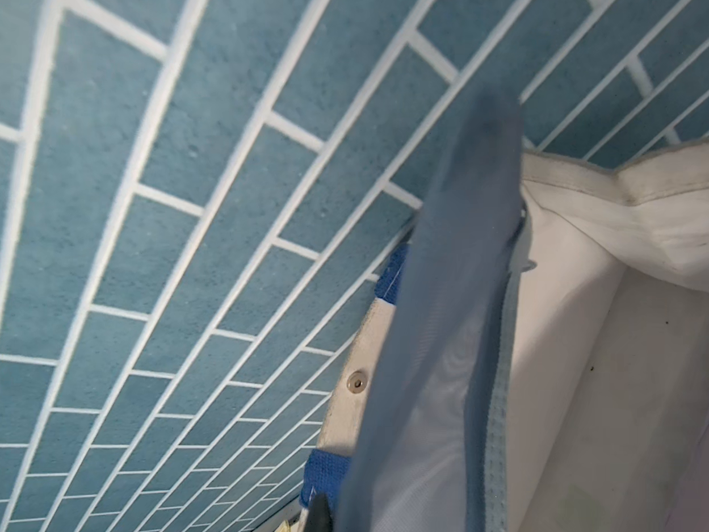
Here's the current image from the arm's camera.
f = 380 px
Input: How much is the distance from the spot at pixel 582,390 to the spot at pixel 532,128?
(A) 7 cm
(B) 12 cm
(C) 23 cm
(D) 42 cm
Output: (C)
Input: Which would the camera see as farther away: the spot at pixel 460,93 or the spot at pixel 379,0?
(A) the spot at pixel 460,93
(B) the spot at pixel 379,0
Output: (A)
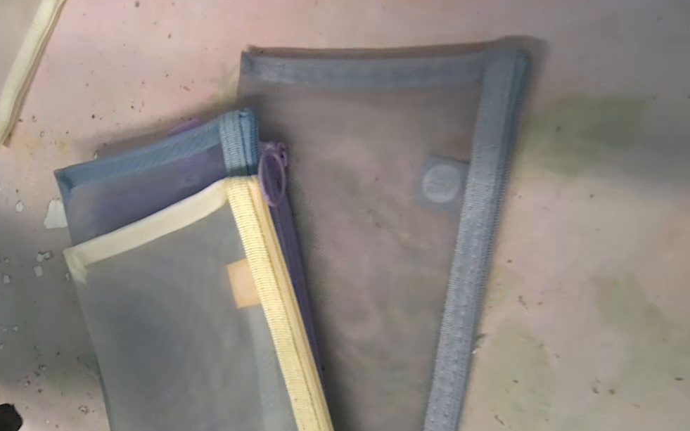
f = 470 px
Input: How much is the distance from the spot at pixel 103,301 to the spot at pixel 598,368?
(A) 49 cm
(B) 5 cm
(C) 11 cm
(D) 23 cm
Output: (D)
